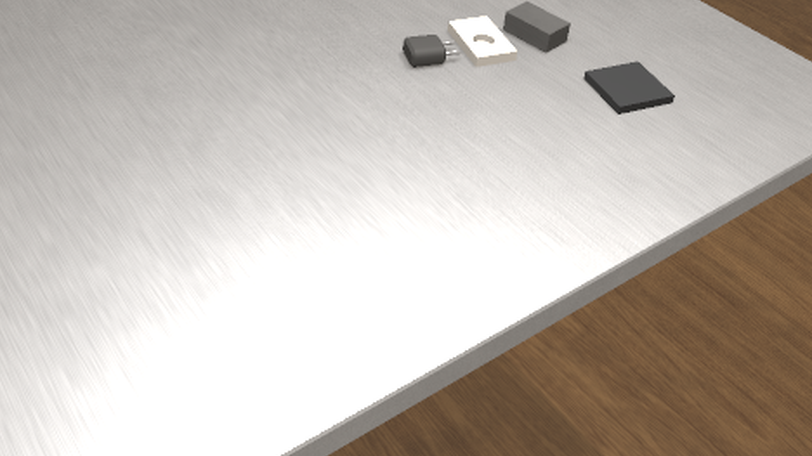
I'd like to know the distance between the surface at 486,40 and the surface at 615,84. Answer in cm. 14.4 cm
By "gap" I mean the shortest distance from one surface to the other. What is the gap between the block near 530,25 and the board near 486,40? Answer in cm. 1.4 cm
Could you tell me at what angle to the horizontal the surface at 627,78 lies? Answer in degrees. 0 degrees
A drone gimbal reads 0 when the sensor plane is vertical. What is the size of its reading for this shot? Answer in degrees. 44 degrees
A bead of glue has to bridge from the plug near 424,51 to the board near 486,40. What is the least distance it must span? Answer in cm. 1.0 cm
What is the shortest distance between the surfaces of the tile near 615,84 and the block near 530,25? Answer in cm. 5.5 cm
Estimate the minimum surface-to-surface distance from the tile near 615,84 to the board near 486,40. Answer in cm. 7.2 cm
